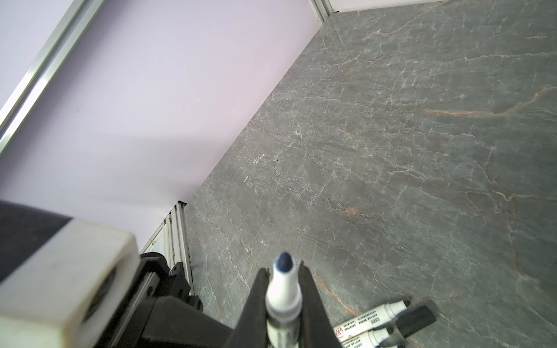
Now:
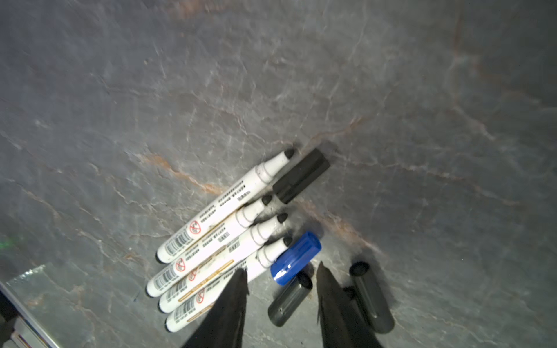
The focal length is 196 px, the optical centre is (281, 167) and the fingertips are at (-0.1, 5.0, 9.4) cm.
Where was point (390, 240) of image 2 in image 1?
out of view
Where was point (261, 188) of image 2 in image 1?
[387, 321]
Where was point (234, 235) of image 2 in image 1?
[366, 346]
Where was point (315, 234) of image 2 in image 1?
out of view
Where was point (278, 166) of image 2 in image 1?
[399, 309]
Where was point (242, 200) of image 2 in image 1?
[373, 324]
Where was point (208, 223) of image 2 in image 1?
[348, 333]
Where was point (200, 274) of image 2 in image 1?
out of view
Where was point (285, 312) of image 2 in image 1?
out of view
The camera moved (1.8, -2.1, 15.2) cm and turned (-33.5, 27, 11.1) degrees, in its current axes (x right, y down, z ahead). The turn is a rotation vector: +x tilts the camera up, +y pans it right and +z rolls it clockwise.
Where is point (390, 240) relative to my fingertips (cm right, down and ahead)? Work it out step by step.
Same point in image 1: out of view, so can't triangulate
Estimated depth ≈ 11.4 cm
Right of the camera ≈ 6.3 cm
Down from the camera ≈ 4.0 cm
From the fingertips = (right, down, depth) - fingertips = (6.3, 4.0, 11.4) - (-0.1, 5.0, 9.4) = (6.4, -1.0, 2.0) cm
Between the fingers? no
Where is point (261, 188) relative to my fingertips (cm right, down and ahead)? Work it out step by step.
Same point in image 1: (387, 321)
Lens distortion: small
Without the rotation = (387, 321) rotated by (33.5, -27, -11.1) degrees = (285, 166)
Parallax in x = 285 - 261 = 24 px
Pixels from centre = 285 - 281 = 4 px
Depth = (focal length × move right - pixels from centre × move ahead) / parallax = (196 × 1.8 - 4 × 15.2) / 24 = (352.8 - 60.8) / 24 = 292 / 24 = 12.2 cm
Right of the camera = (x - centre x) × depth / focal length = (261 - 281) × 12.2 / 196 = -1.2 cm
Down from the camera = (y - centre y) × depth / focal length = (188 - 167) × 12.2 / 196 = 1.3 cm
From the fingertips = (right, down, depth) - fingertips = (-1.2, 1.3, 12.2) - (-0.1, 5.0, 9.4) = (-1.1, -3.7, 2.8) cm
Between the fingers? no
